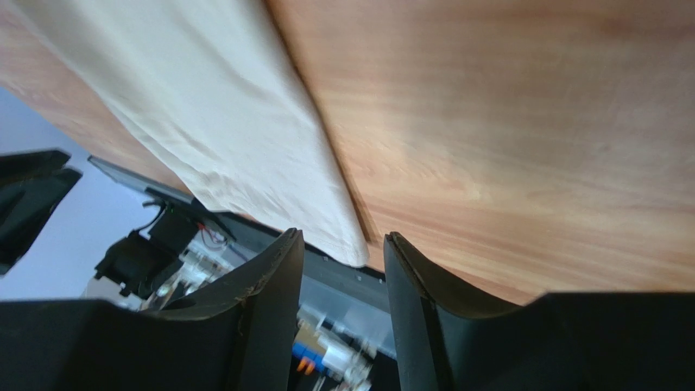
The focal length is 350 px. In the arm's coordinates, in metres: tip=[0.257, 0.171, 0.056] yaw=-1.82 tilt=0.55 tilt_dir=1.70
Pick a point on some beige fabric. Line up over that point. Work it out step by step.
Beige fabric: pixel (182, 61)
Going straight down, the gripper lands at: (390, 153)
Error right in the image ≈ -0.127 m
Error up in the image ≈ 0.005 m
Image right, in the arm's axes = (cos(yaw), sin(yaw)) = (cos(-1.82), sin(-1.82)) = (-0.247, -0.969)
Image up, in the arm's axes = (-sin(yaw), cos(yaw)) = (0.969, -0.247)
Move = error right * image right + error up * image up = -0.127 * (-0.247, -0.969) + 0.005 * (0.969, -0.247) = (0.036, 0.122) m
Target = tip + move = (0.257, 0.171) + (0.036, 0.122) = (0.293, 0.293) m
Distance to move = sqrt(0.036^2 + 0.122^2) = 0.127 m
Already lined up (within 0.02 m)? 0.127 >= 0.02, so no
